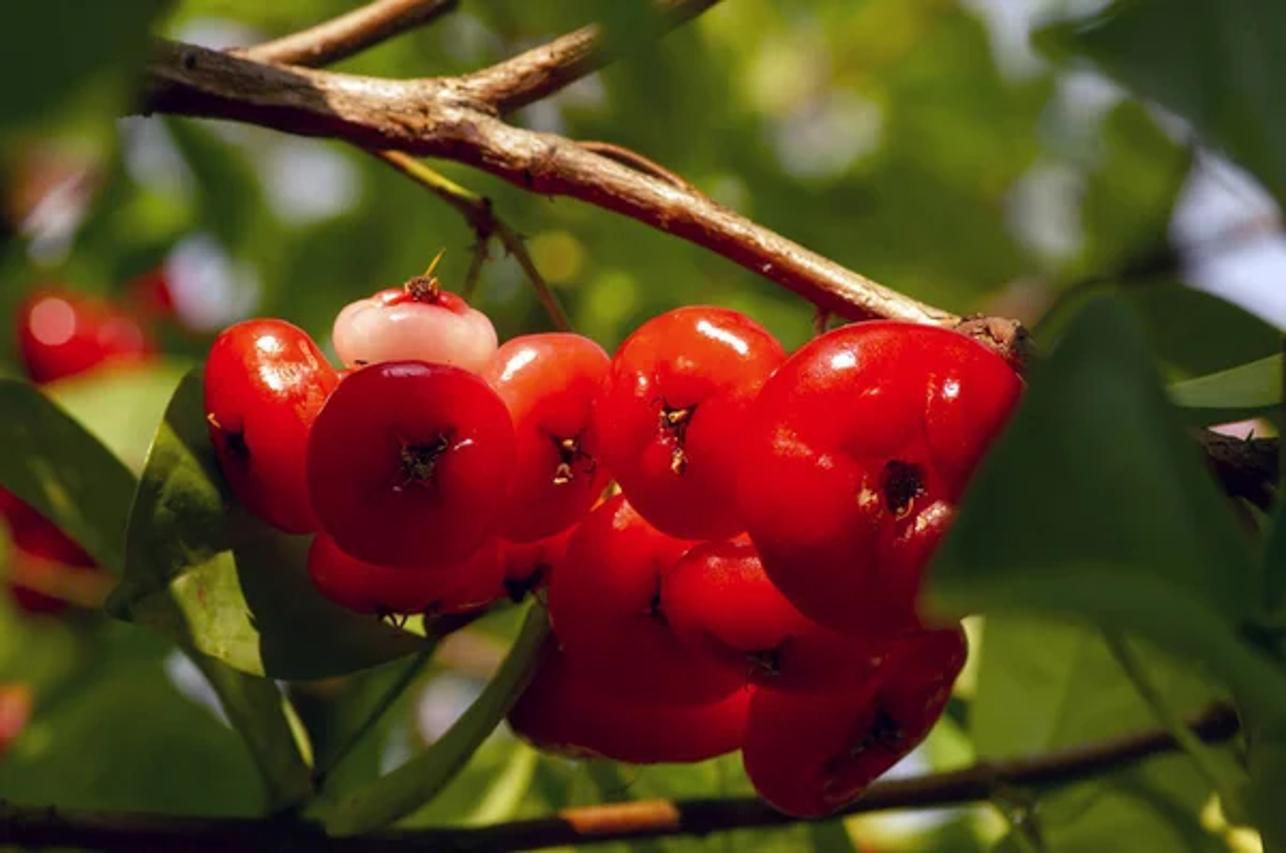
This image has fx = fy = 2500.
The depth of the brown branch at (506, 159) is 16 inches.
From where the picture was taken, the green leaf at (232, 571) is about 17 inches away.
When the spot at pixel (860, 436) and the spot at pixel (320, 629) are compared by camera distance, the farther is the spot at pixel (320, 629).
